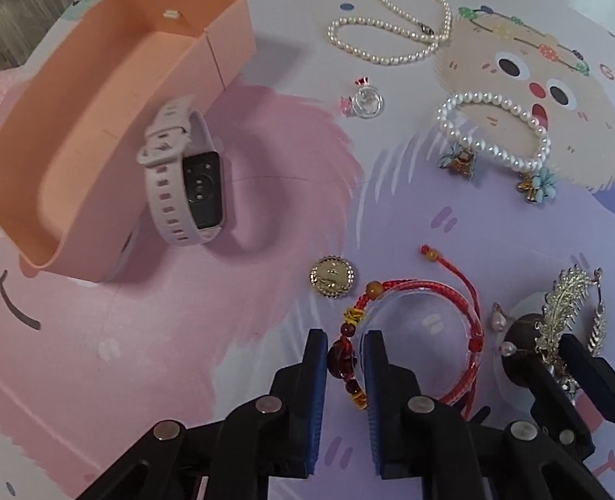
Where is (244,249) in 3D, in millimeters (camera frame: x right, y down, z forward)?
(-31, 0, 165)

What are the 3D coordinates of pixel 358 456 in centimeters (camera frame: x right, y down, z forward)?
(2.2, 10.0, 14.0)

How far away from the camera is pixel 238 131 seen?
0.181 m

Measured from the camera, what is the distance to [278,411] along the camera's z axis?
77mm

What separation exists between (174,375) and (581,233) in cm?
24.6

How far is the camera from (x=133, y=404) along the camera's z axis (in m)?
0.150

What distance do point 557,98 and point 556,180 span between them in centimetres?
7.7

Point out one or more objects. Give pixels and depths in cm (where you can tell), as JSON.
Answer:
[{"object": "pearl necklace", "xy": [393, 35]}, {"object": "pink smartwatch", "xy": [184, 176]}, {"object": "gold round brooch", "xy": [330, 277], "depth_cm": 15.9}, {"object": "red cord bracelet", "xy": [412, 335]}, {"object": "open peach box", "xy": [53, 133]}, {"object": "patterned tablecloth", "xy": [136, 357], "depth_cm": 15.5}]

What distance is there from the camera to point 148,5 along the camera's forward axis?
6.90 inches

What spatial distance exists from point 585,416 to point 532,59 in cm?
26.1

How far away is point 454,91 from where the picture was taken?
0.182 m

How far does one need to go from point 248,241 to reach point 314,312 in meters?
0.048

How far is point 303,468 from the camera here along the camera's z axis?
66 mm

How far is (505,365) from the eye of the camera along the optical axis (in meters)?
0.144

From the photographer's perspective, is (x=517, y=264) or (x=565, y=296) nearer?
(x=565, y=296)

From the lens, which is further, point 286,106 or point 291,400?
point 286,106

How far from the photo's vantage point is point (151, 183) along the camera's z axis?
0.119 meters

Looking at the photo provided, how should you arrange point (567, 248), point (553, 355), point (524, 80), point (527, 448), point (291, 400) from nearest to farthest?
point (527, 448) < point (291, 400) < point (553, 355) < point (567, 248) < point (524, 80)
